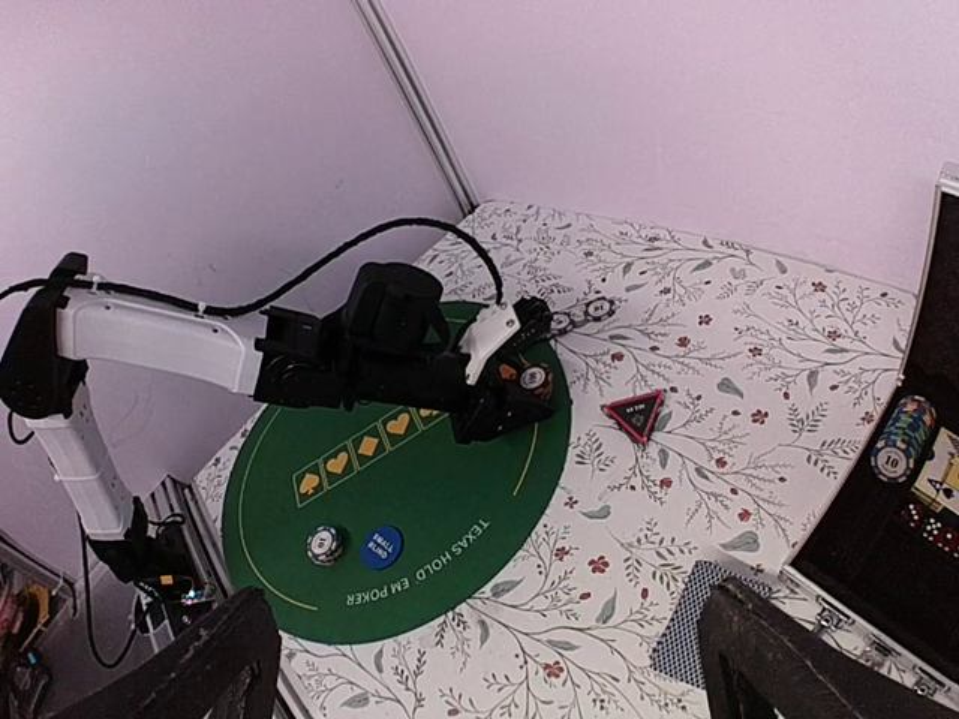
Looking down the gripper's axis, how far ahead of the tips is the case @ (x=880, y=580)? Answer in cm.
=> 11.2
Along the gripper frame's vertical axis, how far is the case from where the gripper points? Answer in cm. Count down as positive.
=> 17.7
Left/right offset of the case with respect to the end effector? Answer in cm. Positive means right.
=> 29.2
